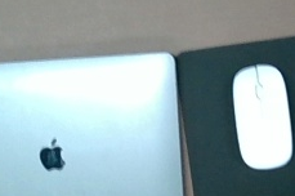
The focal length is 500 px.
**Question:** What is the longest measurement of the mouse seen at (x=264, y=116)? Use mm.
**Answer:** About 116mm.

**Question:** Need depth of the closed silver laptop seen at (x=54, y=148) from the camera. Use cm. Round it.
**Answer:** It's about 58cm away.

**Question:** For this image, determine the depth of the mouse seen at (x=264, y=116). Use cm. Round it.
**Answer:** Somewhere near 55cm.

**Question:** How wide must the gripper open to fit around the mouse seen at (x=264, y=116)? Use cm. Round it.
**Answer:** roughly 6cm

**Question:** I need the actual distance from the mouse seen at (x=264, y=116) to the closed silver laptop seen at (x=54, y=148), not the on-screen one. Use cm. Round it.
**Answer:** roughly 24cm

